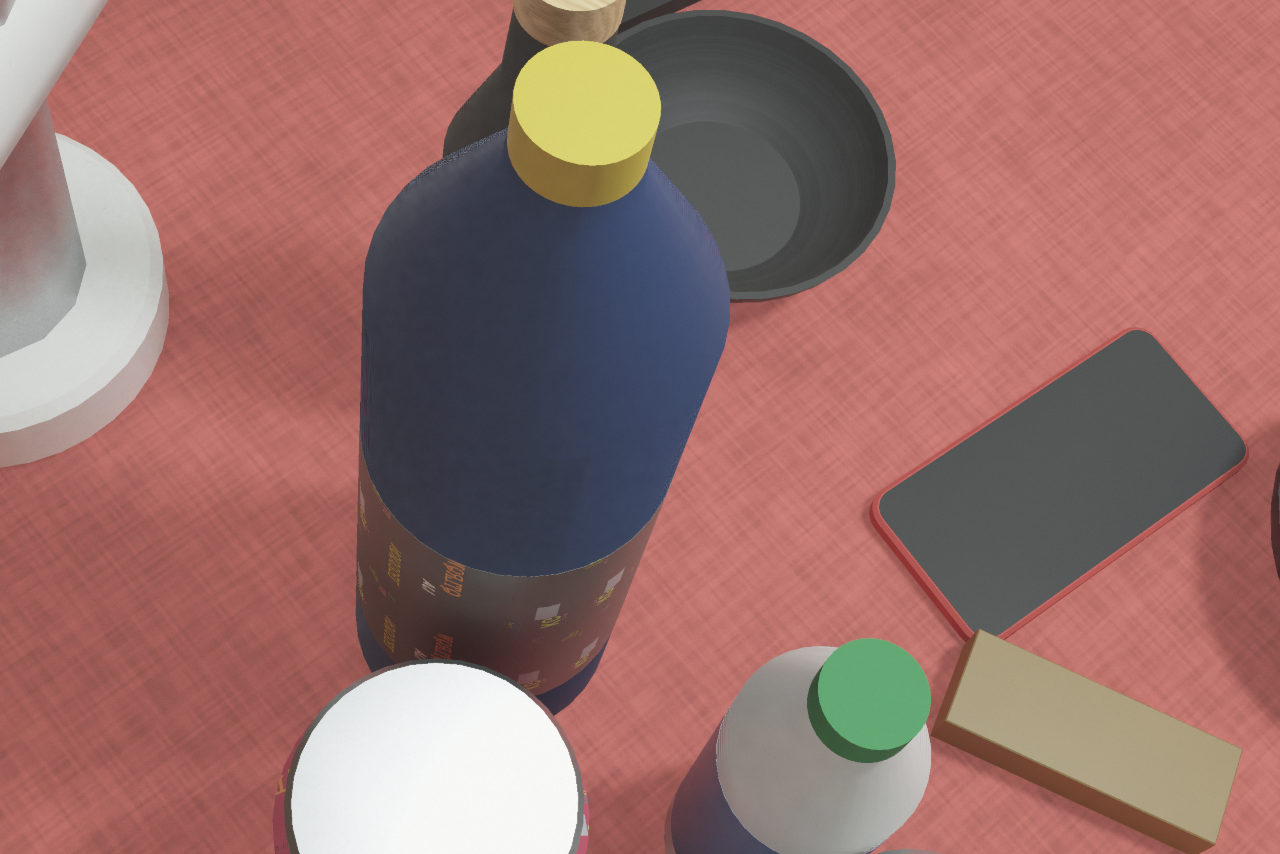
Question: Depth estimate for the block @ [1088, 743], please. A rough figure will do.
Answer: about 65 centimeters

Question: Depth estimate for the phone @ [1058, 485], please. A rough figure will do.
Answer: about 71 centimeters

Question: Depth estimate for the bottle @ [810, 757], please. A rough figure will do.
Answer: about 51 centimeters

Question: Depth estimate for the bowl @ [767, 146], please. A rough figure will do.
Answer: about 76 centimeters

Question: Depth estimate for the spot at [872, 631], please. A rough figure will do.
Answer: about 68 centimeters

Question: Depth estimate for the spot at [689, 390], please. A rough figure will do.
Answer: about 45 centimeters

